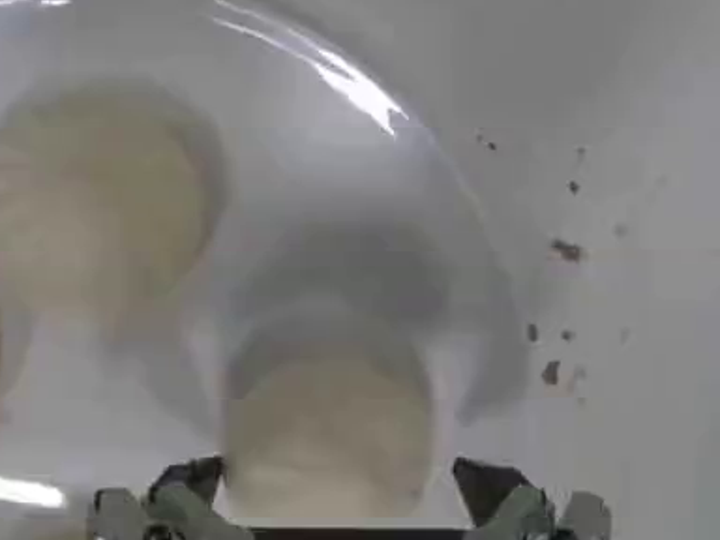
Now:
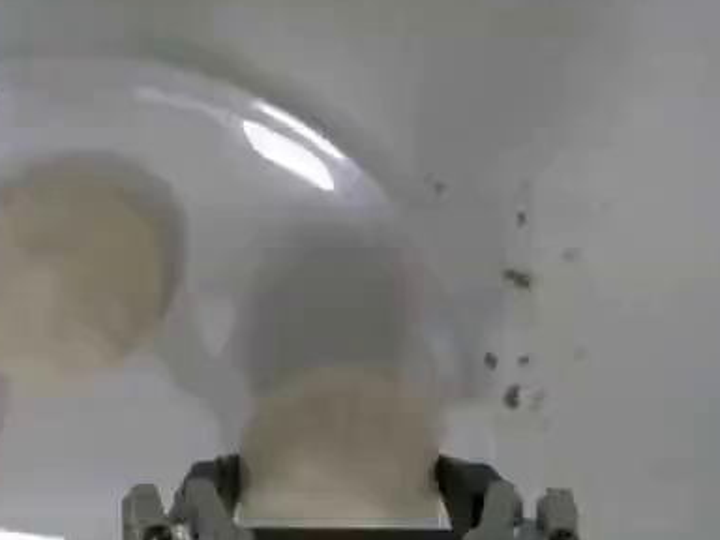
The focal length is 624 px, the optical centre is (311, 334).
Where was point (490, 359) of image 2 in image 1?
[532, 331]
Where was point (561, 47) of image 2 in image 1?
[632, 9]
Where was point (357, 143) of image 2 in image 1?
[415, 95]
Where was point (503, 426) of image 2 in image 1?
[539, 402]
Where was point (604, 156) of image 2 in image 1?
[666, 130]
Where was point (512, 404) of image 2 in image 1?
[551, 380]
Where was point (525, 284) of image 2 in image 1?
[574, 256]
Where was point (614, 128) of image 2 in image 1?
[679, 101]
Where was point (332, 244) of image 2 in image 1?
[380, 199]
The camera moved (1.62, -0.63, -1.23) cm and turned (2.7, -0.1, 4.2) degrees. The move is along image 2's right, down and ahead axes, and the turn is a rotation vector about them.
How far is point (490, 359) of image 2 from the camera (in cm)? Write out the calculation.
Same point in image 1: (532, 331)
Lens distortion: small
Without the rotation = (532, 331) rotated by (-2.7, 0.1, -4.2) degrees = (534, 344)
Shift in x = 534 - 490 = 44 px
Pixels from centre = 534 - 311 = 223 px
Depth = (focal length * move right - pixels from centre * move ahead) / shift = (624 * 1.62 - 223 * (-1.23)) / 44 = (1010.88 - (-274.29)) / 44 = 1285.17 / 44 = 29.2 cm
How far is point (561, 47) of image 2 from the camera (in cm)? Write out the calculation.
Same point in image 1: (632, 9)
Lens distortion: small
Without the rotation = (632, 9) rotated by (-2.7, 0.1, -4.2) degrees = (603, 23)
Shift in x = 603 - 561 = 42 px
Pixels from centre = 603 - 311 = 292 px
Depth = (focal length * move right - pixels from centre * move ahead) / shift = (624 * 1.62 - 292 * (-1.23)) / 42 = (1010.88 - (-359.16)) / 42 = 1370.04 / 42 = 32.6 cm
